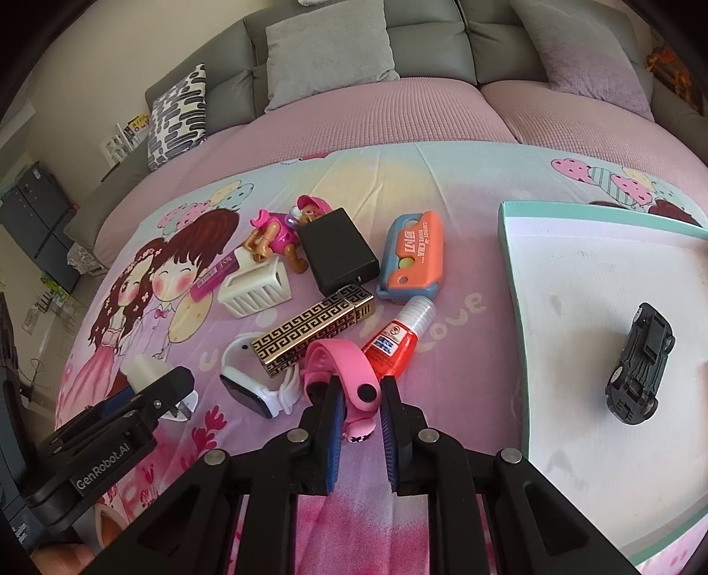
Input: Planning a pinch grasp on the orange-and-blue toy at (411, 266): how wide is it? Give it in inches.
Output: 1.6 inches.
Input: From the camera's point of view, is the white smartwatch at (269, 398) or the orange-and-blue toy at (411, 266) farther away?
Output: The orange-and-blue toy.
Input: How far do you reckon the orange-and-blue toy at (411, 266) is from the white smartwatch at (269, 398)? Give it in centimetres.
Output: 11.5 centimetres.
